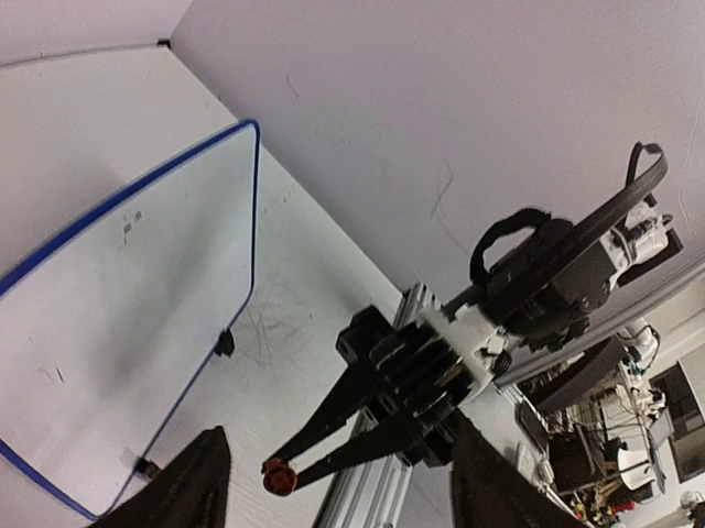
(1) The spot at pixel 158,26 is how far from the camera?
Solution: 59.8 centimeters
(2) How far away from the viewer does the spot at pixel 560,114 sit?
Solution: 51.2 centimeters
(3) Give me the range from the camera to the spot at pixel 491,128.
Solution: 56.4 centimeters
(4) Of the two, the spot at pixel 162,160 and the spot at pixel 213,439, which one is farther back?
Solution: the spot at pixel 162,160
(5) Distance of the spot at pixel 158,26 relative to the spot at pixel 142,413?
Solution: 72.1 centimeters
